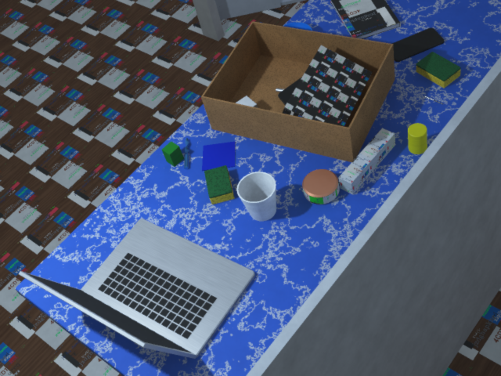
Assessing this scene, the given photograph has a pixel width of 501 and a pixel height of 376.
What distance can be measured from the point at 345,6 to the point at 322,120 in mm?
518

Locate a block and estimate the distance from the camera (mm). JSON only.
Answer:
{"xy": [172, 153], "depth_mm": 1829}

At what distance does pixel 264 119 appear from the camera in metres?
1.779

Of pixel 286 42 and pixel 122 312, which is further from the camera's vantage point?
pixel 286 42

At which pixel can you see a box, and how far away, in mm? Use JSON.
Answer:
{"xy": [367, 160], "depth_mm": 1695}

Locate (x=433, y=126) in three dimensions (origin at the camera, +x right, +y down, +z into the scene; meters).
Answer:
(0.449, -0.151, 1.778)

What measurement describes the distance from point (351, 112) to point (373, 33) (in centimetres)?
30.3

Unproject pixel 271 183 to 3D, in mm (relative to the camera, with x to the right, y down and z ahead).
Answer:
(48, -10, 1674)

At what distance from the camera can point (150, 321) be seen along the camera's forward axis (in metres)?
1.571

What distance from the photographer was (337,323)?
1323 mm

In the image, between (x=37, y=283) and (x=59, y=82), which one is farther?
(x=59, y=82)

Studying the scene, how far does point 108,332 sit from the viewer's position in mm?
1589

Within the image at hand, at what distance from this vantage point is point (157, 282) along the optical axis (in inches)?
64.19

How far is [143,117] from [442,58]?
1.635 m

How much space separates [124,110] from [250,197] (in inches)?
66.16

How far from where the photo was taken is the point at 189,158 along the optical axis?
1868 millimetres

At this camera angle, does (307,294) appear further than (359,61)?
No

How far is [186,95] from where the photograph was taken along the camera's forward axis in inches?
127.20

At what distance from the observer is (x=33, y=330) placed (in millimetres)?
2607
